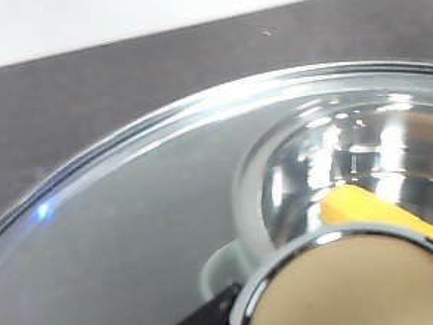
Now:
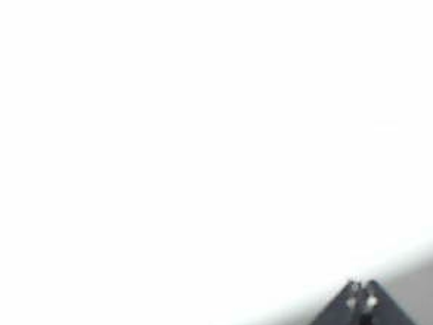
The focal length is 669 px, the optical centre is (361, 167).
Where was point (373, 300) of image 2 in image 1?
on the gripper
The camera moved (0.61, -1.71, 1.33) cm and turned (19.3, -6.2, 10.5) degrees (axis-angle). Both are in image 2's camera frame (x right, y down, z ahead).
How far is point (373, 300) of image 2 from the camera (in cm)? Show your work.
Match in image 1: it moves with the camera, so can't triangulate
Depth by eye ~ 11.9 cm
